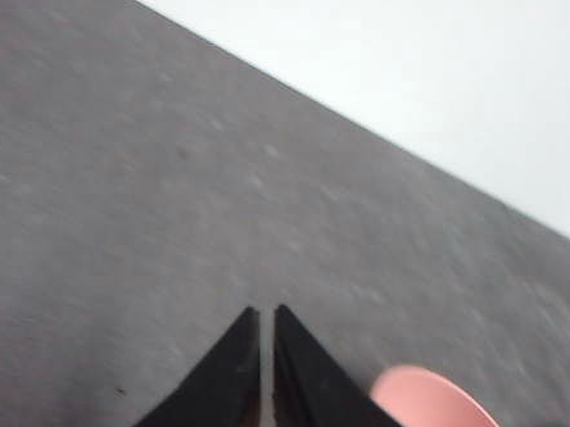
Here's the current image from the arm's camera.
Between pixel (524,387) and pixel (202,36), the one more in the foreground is pixel (524,387).
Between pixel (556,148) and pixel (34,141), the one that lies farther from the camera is pixel (556,148).
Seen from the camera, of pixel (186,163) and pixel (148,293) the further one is pixel (186,163).
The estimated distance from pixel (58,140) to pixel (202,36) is 331mm.
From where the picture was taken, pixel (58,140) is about 426mm away.
